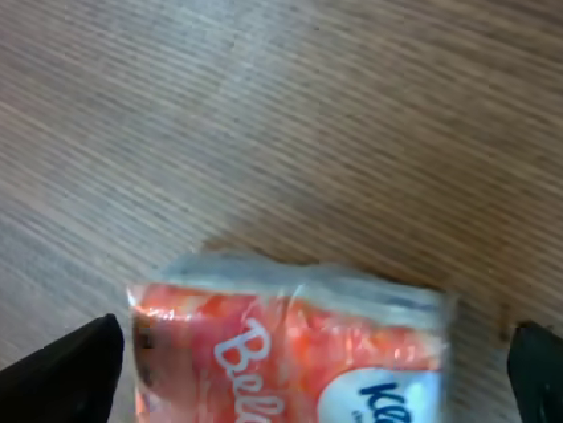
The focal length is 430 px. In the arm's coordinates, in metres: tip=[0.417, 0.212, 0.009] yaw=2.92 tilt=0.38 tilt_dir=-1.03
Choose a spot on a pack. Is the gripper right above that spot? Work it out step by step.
Pack: at (294, 345)
Going straight down, the gripper lands at: (314, 340)
Offset right in the image ≈ -0.002 m
Offset up in the image ≈ 0.004 m
Image right, in the arm's axes = (cos(yaw), sin(yaw)) = (cos(2.92), sin(2.92)) = (-0.976, 0.220)
Image up, in the arm's axes = (-sin(yaw), cos(yaw)) = (-0.220, -0.976)
Move = offset right × image right + offset up × image up = -0.002 × (-0.976, 0.220) + 0.004 × (-0.220, -0.976) = (0.001, -0.004) m
Target = tip + move = (0.417, 0.212) + (0.001, -0.004) = (0.418, 0.208) m
Distance to move = √(0.001² + (-0.004)²) = 0.004 m
Lined up (within 0.02 m)? 0.004 < 0.02, so yes
